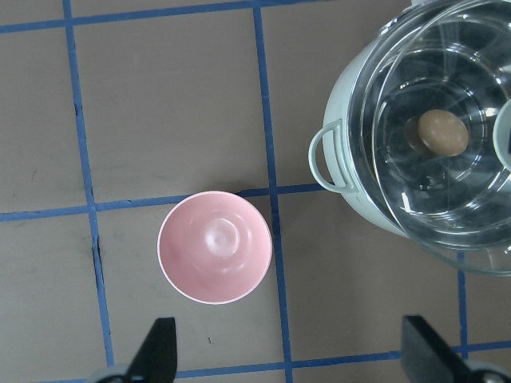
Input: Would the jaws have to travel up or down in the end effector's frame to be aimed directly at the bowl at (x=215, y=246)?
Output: It's down in the gripper's frame.
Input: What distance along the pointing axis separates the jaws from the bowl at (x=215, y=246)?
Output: That'd be 31.4 centimeters.
